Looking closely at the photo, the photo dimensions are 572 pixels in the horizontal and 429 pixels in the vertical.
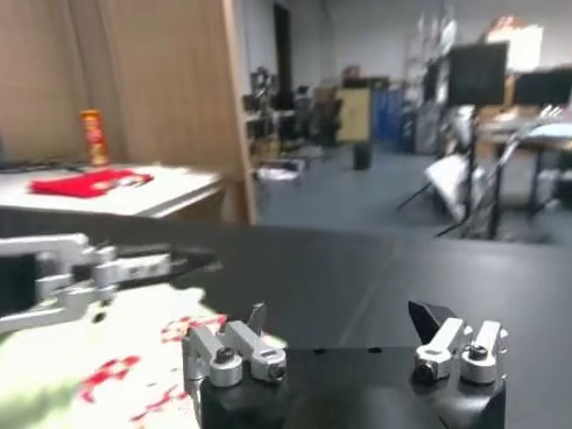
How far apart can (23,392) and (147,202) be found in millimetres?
709

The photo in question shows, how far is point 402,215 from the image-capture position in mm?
3269

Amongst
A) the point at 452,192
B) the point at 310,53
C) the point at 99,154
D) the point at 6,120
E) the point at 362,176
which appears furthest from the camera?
the point at 310,53

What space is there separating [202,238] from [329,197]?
133.23 inches

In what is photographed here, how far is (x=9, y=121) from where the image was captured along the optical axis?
192.3 cm

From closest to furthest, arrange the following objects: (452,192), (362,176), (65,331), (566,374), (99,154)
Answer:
(566,374) < (65,331) < (99,154) < (452,192) < (362,176)

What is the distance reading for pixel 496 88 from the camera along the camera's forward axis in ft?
6.077

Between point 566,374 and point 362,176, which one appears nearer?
point 566,374

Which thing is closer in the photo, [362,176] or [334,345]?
[334,345]

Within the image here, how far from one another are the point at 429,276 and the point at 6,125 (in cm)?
213.7

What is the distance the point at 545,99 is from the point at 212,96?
3.147 m

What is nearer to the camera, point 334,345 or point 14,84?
point 334,345

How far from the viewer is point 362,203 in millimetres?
3721

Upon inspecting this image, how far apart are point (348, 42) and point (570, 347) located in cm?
802.4

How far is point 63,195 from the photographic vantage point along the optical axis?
3.459ft

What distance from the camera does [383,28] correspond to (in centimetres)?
721.6

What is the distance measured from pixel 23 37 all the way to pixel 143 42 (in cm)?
71.5

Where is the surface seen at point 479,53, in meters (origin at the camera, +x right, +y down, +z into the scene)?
(0.994, -0.829, 1.890)

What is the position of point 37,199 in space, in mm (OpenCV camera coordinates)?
(-633, -37, 1039)

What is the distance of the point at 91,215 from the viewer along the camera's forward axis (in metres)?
0.860

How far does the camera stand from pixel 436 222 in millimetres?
3029

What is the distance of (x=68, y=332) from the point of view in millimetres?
408

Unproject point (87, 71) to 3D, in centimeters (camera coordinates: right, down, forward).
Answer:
(-93.7, -67.9, 192.2)
